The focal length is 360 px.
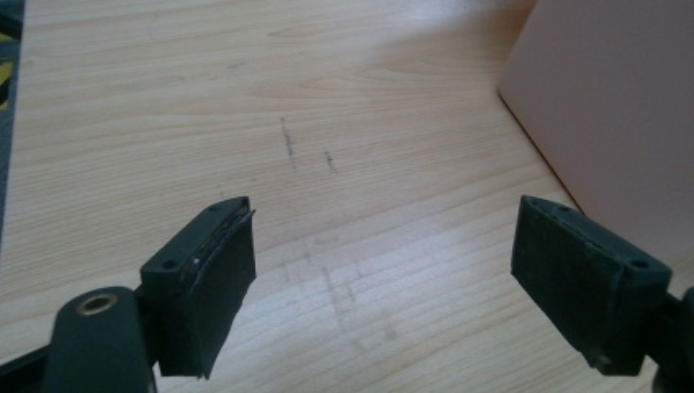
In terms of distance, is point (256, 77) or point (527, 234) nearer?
point (527, 234)

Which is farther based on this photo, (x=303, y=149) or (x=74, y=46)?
(x=74, y=46)

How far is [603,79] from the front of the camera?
6.75 inches

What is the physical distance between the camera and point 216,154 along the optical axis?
0.208 metres

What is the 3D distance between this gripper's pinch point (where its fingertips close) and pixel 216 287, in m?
0.055

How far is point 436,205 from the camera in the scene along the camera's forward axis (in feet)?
0.666

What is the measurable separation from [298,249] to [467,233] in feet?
0.303

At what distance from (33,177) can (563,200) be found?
30.2cm

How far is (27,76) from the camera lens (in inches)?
8.90

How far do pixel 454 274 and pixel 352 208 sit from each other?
64mm

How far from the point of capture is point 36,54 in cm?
23.5

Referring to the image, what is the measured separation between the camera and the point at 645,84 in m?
0.155

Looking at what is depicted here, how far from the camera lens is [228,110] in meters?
0.224

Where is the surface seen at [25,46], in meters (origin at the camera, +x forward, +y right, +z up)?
(0.238, -0.217, 0.101)

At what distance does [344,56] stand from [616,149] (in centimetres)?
17.5

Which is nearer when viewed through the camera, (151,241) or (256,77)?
(151,241)

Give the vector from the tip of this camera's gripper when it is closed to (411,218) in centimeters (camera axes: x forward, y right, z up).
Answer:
(8.4, 2.6, -0.5)

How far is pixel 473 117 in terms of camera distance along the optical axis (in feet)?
0.775

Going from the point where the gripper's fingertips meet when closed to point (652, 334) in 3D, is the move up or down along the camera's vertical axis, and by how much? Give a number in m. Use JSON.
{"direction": "down", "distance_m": 0.018}

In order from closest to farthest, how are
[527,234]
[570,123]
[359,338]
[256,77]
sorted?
1. [527,234]
2. [359,338]
3. [570,123]
4. [256,77]

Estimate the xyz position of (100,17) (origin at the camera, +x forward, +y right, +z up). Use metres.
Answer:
(0.257, -0.180, 0.131)

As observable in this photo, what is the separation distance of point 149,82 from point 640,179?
0.284m

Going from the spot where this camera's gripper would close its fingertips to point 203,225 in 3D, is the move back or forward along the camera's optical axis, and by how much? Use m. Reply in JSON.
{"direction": "back", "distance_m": 0.032}

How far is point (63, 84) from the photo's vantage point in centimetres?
22.5

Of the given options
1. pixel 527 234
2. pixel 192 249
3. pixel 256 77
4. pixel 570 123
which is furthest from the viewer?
pixel 256 77

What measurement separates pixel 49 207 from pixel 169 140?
0.227 feet

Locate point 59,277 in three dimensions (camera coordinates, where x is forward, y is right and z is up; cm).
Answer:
(17.0, -13.9, -3.9)
